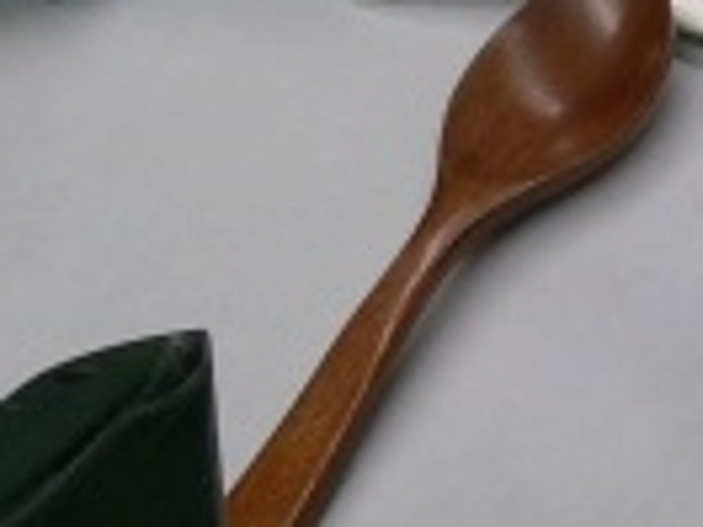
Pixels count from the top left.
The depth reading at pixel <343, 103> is 26.1 centimetres.
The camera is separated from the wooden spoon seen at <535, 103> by 21.7 centimetres.
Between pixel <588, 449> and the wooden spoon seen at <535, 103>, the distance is 7.2 centimetres.
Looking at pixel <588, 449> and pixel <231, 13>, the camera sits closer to pixel <588, 449>.
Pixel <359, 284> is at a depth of 21.8 centimetres.
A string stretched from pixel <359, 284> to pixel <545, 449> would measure 5.4 centimetres.
